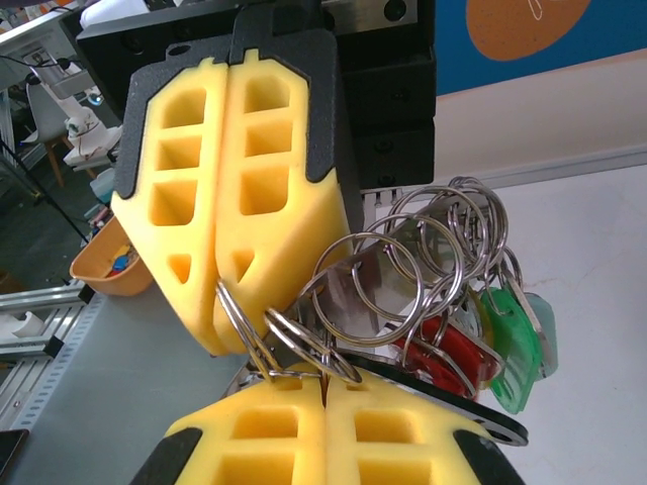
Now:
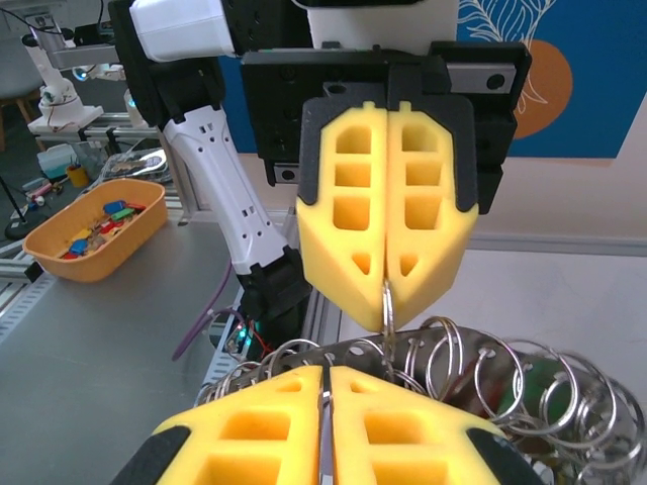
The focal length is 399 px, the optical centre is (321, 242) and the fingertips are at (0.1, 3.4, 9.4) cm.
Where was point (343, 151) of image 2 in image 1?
[174, 124]
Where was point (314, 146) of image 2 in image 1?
[138, 123]
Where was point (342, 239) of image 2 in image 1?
[158, 239]
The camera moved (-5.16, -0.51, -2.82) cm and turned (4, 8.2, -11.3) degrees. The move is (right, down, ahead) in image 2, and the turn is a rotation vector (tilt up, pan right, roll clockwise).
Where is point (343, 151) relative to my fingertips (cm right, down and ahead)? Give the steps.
In image 1: (174, 124)
Lens distortion: small
Without the rotation = (174, 124) rotated by (-4, -8.2, 11.3) degrees = (135, 114)
Parallax in x = 135 - 343 = -208 px
Pixels from centre = 135 - 321 = -186 px
Depth = (focal length * move right - pixels from centre * move ahead) / parallax = (399 * (-5.16) - (-186) * (-2.82)) / (-208) = (-2058.84 - 524.52) / (-208) = -2583.36 / (-208) = 12.4 cm
Right of the camera = (x - centre x) * depth / focal length = (343 - 321) * 12.4 / 399 = 0.7 cm
Down from the camera = (y - centre y) * depth / focal length = (151 - 242) * 12.4 / 399 = -2.8 cm
Offset = (right, down, depth) - fingertips = (0.7, -2.8, 12.4) - (0.1, 3.4, 9.4) = (0.6, -6.2, 3.0) cm
Between the fingers? no
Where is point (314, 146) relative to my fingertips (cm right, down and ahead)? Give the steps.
In image 1: (138, 123)
Lens distortion: small
Without the rotation = (138, 123) rotated by (-4, -8.2, 11.3) degrees = (96, 104)
Parallax in x = 96 - 314 = -218 px
Pixels from centre = 96 - 321 = -225 px
Depth = (focal length * move right - pixels from centre * move ahead) / parallax = (399 * (-5.16) - (-225) * (-2.82)) / (-218) = (-2058.84 - 634.5) / (-218) = -2693.34 / (-218) = 12.4 cm
Right of the camera = (x - centre x) * depth / focal length = (314 - 321) * 12.4 / 399 = -0.2 cm
Down from the camera = (y - centre y) * depth / focal length = (146 - 242) * 12.4 / 399 = -3.0 cm
Offset = (right, down, depth) - fingertips = (-0.2, -3.0, 12.4) - (0.1, 3.4, 9.4) = (-0.3, -6.4, 3.0) cm
Between the fingers? no
